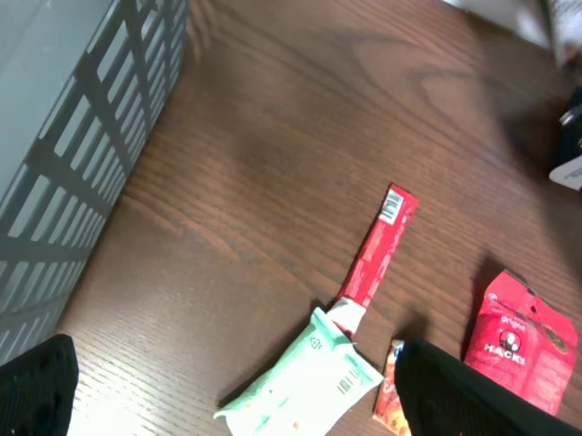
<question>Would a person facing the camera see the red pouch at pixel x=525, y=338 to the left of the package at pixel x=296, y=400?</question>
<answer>Yes.</answer>
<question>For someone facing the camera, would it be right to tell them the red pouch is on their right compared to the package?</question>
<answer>No.</answer>
